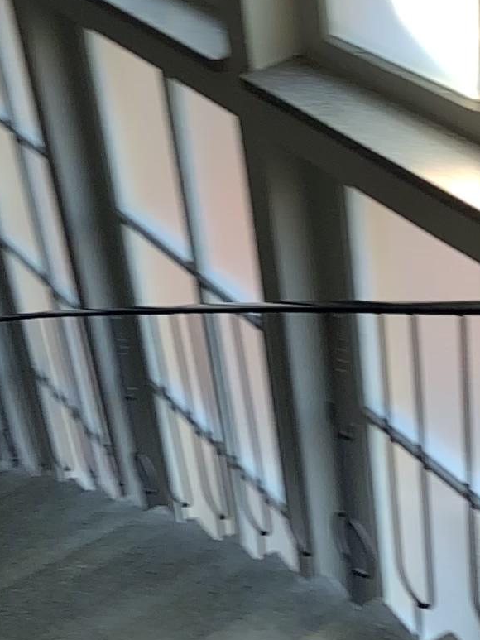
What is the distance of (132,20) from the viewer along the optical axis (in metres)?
3.97

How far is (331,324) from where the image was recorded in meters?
3.77

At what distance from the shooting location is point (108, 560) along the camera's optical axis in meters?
4.67

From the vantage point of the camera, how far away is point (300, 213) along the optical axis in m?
3.74

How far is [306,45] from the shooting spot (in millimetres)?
3370

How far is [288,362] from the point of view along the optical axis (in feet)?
12.7

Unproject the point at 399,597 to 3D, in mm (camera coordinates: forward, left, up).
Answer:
(3236, -386, -665)

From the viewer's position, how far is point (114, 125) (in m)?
4.71

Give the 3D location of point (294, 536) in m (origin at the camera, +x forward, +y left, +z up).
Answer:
(4.07, -0.17, -0.65)

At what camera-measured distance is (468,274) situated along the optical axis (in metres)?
3.42

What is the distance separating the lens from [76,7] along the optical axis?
4458mm
